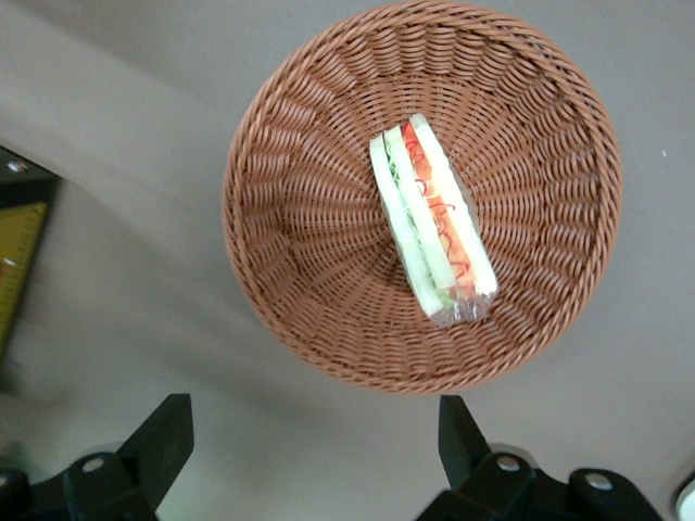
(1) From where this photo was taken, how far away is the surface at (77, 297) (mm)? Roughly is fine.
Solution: 401 mm
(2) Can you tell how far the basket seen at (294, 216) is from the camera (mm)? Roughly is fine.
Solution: 361 mm
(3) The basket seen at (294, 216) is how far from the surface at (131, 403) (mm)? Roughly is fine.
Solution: 267 mm
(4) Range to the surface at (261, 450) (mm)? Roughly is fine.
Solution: 444 mm
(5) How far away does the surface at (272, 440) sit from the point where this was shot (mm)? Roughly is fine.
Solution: 440 mm
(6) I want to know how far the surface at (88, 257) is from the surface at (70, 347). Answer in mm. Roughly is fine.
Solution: 101 mm
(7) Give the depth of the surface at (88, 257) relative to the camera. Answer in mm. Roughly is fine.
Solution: 389 mm
